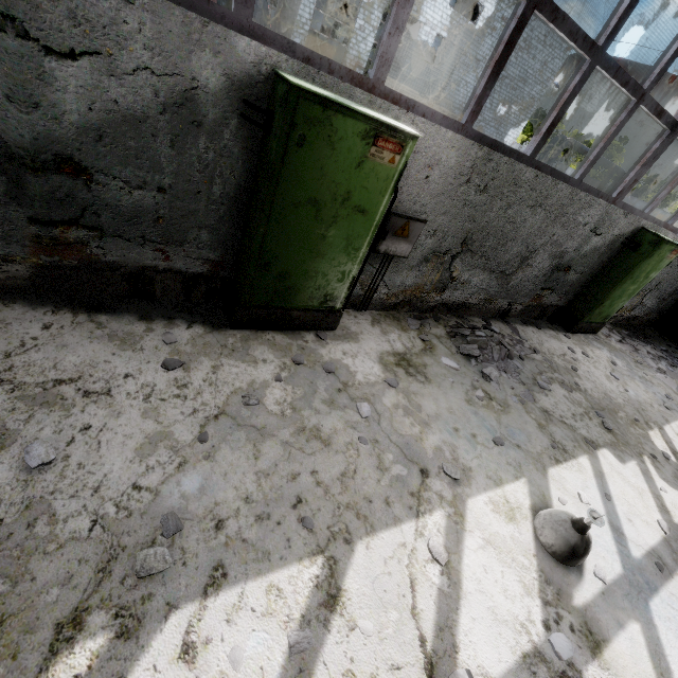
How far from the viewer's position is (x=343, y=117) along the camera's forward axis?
9.38 feet

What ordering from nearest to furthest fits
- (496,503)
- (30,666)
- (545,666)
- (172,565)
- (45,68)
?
(30,666) < (172,565) < (45,68) < (545,666) < (496,503)

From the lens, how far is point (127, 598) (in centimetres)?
198

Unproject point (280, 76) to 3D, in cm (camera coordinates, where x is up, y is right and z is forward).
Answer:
(211, -47, 273)

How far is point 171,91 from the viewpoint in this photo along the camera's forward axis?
268 cm

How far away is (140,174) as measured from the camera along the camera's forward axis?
2.99 meters

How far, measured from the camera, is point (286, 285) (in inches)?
152

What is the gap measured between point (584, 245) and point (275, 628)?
7670 mm

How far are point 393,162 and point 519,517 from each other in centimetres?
377

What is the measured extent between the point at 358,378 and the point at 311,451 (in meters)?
1.24

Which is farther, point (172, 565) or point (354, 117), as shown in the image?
point (354, 117)

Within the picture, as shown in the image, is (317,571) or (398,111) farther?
(398,111)

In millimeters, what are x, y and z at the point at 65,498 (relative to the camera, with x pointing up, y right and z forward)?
(-1044, -1792, 2219)

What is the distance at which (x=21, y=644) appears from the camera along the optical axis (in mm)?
1713

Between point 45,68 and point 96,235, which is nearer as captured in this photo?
point 45,68

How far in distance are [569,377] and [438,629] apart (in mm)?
5380

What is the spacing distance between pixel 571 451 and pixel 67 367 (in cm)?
586

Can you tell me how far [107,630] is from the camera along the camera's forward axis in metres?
1.85

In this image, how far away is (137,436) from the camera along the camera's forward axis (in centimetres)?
267

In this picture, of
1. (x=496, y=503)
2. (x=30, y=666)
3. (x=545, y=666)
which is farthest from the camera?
(x=496, y=503)

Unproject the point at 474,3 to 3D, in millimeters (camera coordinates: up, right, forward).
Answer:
(25407, 10235, 25688)

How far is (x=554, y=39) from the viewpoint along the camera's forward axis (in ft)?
90.3

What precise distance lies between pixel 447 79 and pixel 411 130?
31006 millimetres
